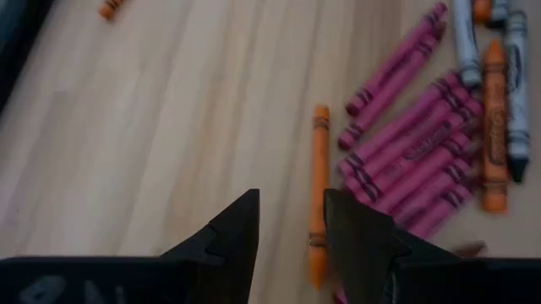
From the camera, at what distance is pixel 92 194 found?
170 millimetres

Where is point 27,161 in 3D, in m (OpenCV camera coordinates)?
(-0.169, 0.005, 0.187)

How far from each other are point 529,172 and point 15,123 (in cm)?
31.9

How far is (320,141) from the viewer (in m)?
0.146

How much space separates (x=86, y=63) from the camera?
0.203 metres

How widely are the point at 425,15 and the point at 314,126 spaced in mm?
95

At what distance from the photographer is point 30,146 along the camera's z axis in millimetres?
191

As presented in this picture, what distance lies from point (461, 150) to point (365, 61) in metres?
0.071

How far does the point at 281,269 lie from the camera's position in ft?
0.447

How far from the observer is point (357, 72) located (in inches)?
6.25

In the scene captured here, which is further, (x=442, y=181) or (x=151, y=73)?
(x=151, y=73)

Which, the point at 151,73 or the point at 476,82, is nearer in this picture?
the point at 476,82

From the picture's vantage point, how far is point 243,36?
18.2 cm

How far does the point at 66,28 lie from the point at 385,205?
269 millimetres

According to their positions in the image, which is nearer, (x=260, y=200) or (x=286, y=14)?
(x=260, y=200)

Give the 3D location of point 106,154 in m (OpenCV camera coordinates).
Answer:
(-0.107, 0.000, 0.176)

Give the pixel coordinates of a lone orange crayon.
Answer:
(319,194)

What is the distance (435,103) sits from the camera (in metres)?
0.140
